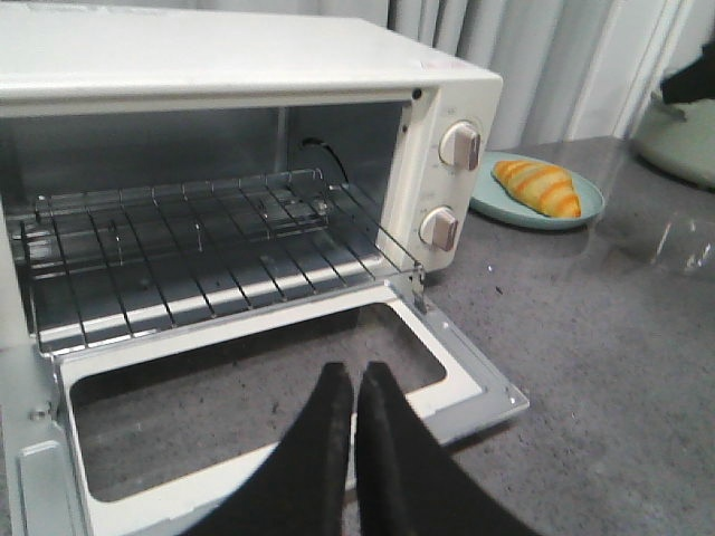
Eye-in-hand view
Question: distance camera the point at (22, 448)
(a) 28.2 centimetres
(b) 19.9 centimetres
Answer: a

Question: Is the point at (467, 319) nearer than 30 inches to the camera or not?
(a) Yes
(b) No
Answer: a

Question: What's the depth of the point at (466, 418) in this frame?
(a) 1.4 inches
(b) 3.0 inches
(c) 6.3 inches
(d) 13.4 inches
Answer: d

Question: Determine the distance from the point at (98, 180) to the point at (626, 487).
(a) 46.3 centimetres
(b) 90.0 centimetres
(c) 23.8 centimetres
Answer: a

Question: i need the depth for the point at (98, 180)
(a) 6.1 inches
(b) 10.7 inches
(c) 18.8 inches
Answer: c

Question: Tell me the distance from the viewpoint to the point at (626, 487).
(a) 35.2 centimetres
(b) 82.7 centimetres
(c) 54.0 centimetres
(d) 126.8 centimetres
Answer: a

